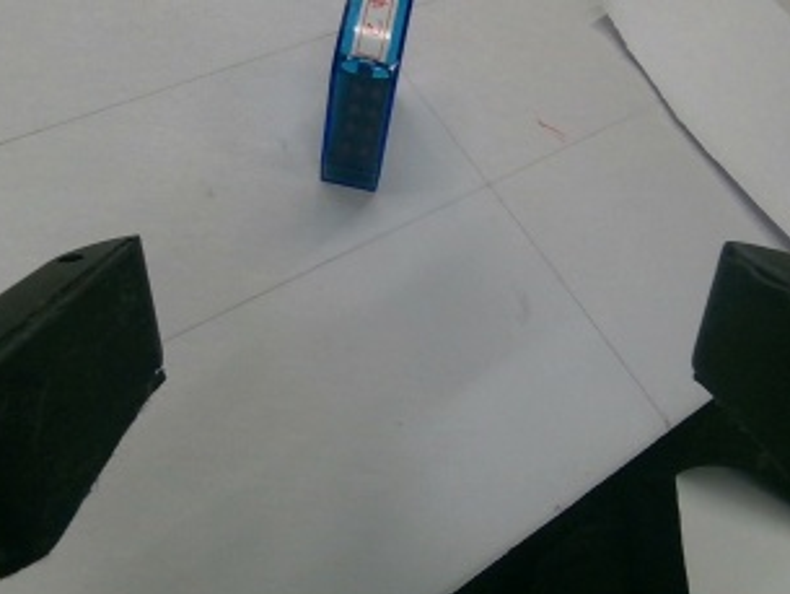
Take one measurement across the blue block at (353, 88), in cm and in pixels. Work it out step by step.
Real size ≈ 1.8 cm
Endpoints: (330, 84), (391, 96)
Apparent size = √((391 − 330)² + (96 − 84)²) = 62 px
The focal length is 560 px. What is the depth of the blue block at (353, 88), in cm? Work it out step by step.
Depth = focal length × real size ÷ apparent size = 560 × 1.8 ÷ 62 = 16.3 cm
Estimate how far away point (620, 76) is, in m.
0.24
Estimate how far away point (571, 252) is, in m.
0.20
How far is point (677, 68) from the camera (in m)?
0.25
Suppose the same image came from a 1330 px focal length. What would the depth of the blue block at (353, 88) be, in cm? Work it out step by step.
Depth = focal length × real size ÷ apparent size = 1330 × 1.8 ÷ 62 = 38.6 cm
